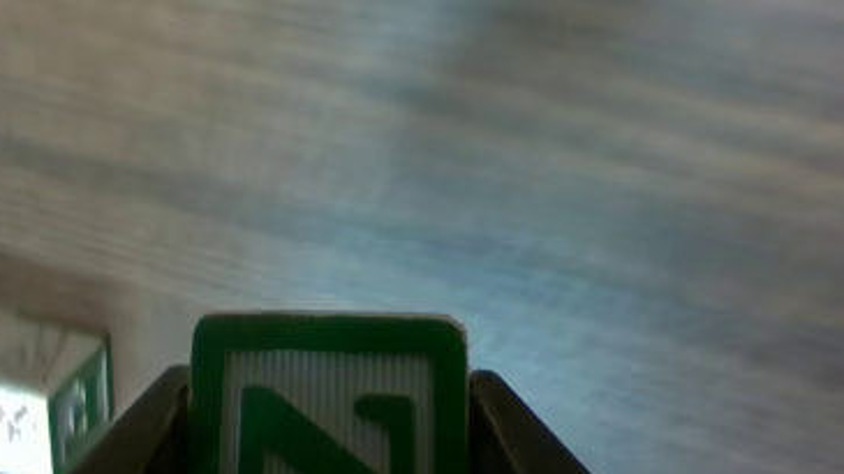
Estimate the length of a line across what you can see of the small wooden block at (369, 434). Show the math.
Physical span: about 3.0 cm
Edges: (193, 434), (465, 434)
Span in pixels = 465 - 193 = 272 px
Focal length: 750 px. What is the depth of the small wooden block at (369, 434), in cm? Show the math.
Depth = focal length * physical span / span in pixels = 750 * 3.0 / 272 = 8.3 cm
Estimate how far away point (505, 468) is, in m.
0.073
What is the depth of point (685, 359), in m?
0.169
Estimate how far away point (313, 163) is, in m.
0.179
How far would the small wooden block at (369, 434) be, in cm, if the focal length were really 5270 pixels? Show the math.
Depth = focal length * physical span / span in pixels = 5270 * 3.0 / 272 = 58.1 cm
